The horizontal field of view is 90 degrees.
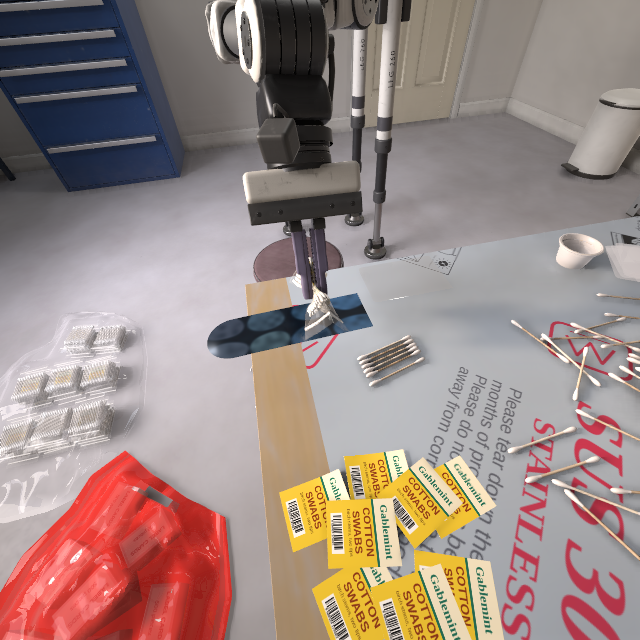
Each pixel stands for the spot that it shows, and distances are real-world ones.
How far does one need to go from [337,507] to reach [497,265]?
0.401 meters

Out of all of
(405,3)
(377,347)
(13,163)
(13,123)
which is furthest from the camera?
(13,163)

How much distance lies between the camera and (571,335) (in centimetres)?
37.9

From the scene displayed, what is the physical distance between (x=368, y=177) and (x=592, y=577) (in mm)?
1998

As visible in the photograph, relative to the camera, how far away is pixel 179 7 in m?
1.829

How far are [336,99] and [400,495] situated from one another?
8.885ft

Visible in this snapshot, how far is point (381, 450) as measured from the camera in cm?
29.9

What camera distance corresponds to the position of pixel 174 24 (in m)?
1.874

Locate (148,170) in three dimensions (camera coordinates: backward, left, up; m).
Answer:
(-1.980, 1.068, 0.931)

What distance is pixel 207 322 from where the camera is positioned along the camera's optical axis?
1.175 metres

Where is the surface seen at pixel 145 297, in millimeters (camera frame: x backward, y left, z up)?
(-1283, 704, 91)

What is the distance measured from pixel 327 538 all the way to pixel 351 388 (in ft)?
0.453

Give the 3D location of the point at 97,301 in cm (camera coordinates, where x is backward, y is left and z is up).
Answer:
(-127.9, 89.5, 7.4)

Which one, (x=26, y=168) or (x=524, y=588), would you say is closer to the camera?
(x=524, y=588)

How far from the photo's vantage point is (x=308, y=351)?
0.380 meters

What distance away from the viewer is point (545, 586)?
22.9cm

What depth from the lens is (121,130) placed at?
5.923ft

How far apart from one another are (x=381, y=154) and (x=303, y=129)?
93.8cm

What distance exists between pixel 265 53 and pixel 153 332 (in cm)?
108.7

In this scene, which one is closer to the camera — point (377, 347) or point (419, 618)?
point (419, 618)

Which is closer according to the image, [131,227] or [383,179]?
[383,179]

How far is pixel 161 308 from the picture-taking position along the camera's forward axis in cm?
123.6

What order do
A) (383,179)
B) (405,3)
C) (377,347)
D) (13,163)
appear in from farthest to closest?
(13,163) > (383,179) > (405,3) > (377,347)
